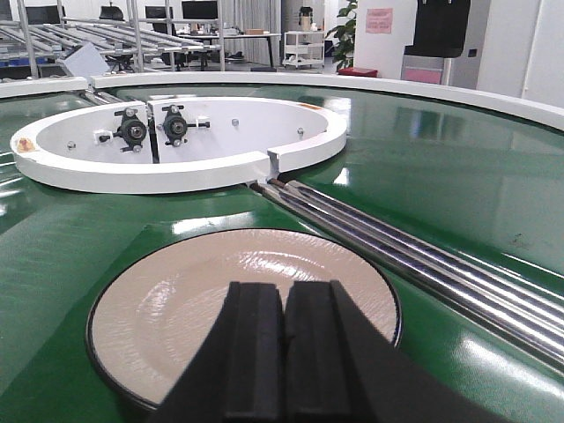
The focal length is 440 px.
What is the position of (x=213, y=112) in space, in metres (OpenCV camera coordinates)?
(-0.171, -0.218, 1.100)

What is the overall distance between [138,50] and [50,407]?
2.13 metres

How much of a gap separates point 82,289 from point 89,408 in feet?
0.47

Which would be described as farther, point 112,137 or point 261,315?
point 112,137

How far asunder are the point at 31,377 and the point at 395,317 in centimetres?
26.2

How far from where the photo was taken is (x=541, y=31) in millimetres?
2571

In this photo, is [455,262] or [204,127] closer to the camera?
[455,262]

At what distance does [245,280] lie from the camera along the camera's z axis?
38.5 cm

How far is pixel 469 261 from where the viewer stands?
458 millimetres

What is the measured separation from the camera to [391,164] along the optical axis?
750mm

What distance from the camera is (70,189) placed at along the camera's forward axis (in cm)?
61.9

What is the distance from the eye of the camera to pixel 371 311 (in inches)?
12.58

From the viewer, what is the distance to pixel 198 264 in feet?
1.27

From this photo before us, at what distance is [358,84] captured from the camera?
1.45 meters

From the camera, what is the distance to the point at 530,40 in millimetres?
2626

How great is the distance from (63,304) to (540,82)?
2.96 metres

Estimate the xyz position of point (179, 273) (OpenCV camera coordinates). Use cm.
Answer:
(-8.8, 6.5, 37.6)

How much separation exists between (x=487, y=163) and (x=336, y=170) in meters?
0.27

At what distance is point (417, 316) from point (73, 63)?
5.747 ft

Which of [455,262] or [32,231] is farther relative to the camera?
[32,231]

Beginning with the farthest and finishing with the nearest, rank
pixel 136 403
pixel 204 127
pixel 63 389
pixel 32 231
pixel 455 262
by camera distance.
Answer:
pixel 204 127 → pixel 32 231 → pixel 455 262 → pixel 63 389 → pixel 136 403

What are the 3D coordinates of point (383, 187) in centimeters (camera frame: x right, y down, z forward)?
(15.4, -1.7, 65.3)

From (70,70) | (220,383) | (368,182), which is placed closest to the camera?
(220,383)
